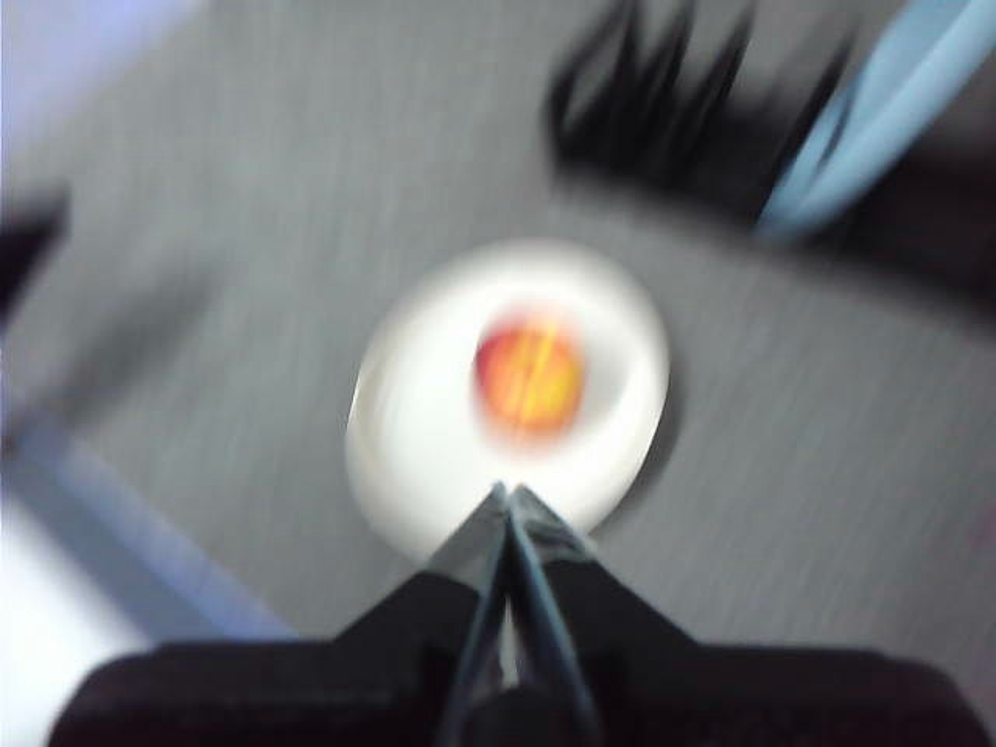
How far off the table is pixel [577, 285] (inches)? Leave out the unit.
0.6

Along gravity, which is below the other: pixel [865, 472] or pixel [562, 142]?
pixel [865, 472]

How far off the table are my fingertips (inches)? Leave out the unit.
10.8

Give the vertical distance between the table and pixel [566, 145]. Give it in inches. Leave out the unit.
1.6

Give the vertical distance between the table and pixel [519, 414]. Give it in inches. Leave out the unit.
2.1

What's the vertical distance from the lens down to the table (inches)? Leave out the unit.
15.7

